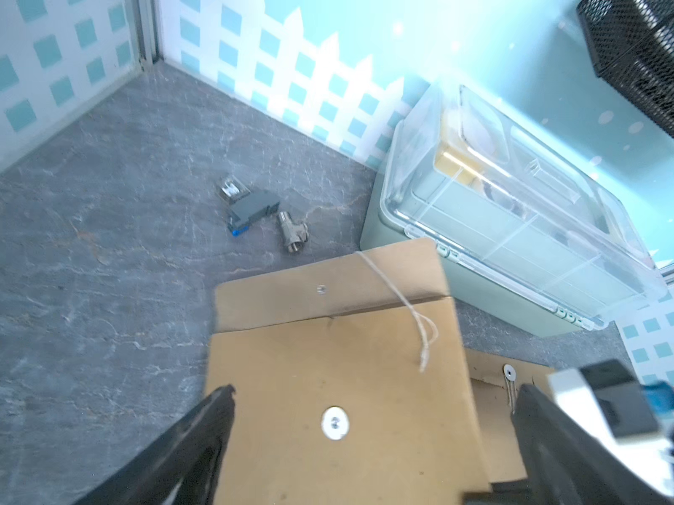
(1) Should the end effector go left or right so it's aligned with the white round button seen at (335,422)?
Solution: Left.
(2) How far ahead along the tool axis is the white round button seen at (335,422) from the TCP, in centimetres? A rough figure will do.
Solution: 8cm.
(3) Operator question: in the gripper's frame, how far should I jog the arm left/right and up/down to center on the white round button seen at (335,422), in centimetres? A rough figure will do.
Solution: Left: 3cm and down: 13cm.
